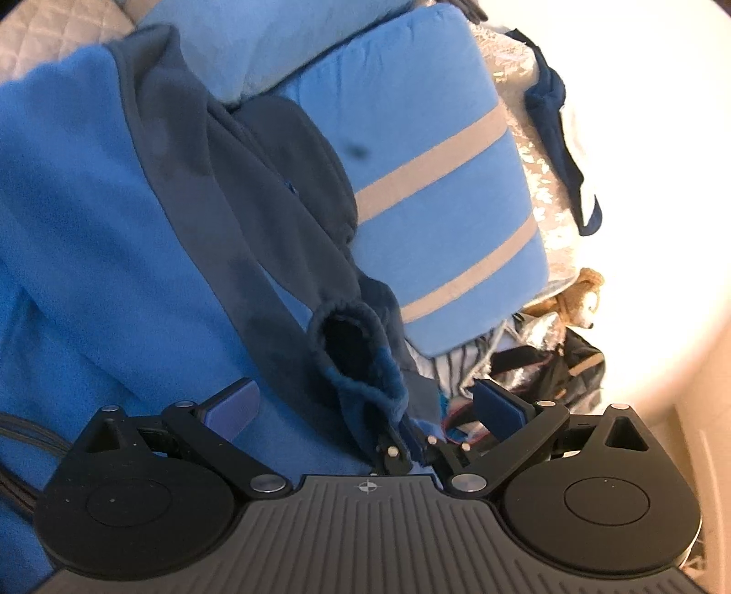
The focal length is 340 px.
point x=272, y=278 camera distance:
0.319 m
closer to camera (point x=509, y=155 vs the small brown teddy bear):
point x=509, y=155
